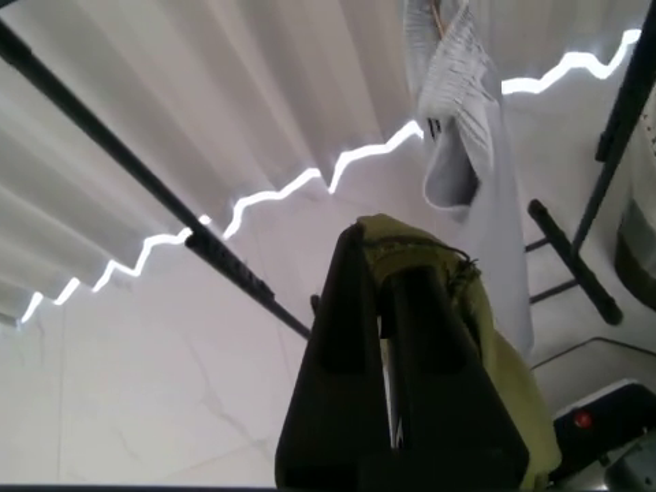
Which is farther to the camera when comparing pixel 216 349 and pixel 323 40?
pixel 216 349

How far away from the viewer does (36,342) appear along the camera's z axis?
1.62 metres

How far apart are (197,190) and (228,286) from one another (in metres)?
0.34

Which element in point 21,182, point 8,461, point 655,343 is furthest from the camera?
point 8,461

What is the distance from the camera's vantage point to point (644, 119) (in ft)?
2.81

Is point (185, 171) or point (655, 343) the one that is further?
point (185, 171)

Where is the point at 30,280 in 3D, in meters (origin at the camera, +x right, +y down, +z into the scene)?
(-1.044, 0.123, 1.569)

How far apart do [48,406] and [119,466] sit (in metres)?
0.38

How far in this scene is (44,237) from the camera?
1.42 m

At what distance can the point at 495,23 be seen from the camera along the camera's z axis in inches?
50.30

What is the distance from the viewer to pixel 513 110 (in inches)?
58.26

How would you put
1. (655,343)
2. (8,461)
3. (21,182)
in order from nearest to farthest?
(655,343), (21,182), (8,461)

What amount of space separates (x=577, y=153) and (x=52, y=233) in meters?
1.67

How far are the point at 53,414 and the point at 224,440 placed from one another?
25.19 inches

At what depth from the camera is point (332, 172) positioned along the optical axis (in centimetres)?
156.3

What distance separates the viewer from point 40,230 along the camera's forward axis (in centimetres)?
139.5

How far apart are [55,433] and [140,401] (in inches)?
12.35

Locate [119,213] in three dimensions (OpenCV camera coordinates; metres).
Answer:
(-0.691, -0.106, 1.487)

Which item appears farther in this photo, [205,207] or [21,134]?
[205,207]

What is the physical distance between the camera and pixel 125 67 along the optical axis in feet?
3.52

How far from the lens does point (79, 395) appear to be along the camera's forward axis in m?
1.47

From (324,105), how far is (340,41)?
22.3 cm

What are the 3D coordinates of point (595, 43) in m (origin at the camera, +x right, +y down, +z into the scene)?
(0.882, -0.670, 1.443)
